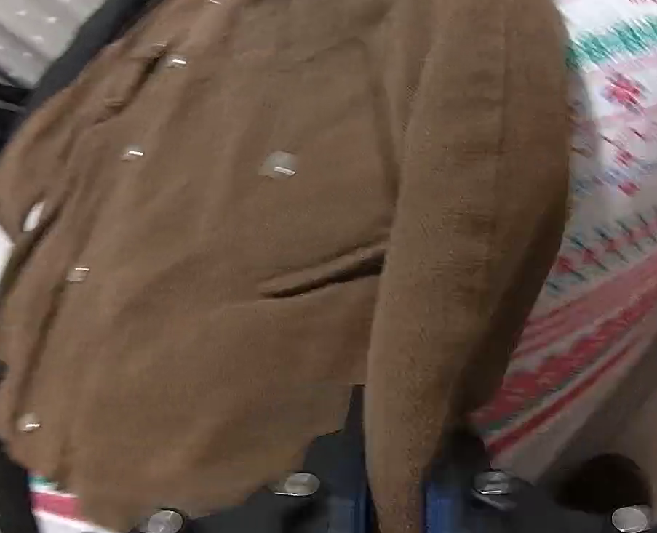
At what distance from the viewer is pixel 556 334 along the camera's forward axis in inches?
5.16

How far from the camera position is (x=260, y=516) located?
0.233ft

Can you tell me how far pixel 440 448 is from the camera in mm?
83

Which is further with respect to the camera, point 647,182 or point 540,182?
point 647,182

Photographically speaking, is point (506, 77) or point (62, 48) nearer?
point (506, 77)

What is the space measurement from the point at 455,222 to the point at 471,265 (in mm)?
10

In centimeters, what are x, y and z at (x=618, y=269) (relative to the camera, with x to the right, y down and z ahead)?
(9.6, 0.0, 12.9)

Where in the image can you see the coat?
(222,209)

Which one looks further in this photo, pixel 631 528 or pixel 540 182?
pixel 540 182

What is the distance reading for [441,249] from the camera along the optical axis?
0.310 feet

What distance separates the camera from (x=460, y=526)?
0.067m

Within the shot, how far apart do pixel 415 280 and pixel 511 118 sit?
0.048 meters

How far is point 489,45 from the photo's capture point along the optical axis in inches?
4.25

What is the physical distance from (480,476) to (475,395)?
0.023 m

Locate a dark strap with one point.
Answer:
[11, 507]

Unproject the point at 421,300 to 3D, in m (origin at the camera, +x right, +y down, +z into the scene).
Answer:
(0.019, 0.007, 0.092)

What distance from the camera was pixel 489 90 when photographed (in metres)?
0.103

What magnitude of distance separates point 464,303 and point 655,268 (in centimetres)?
10.1

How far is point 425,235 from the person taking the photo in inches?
3.82
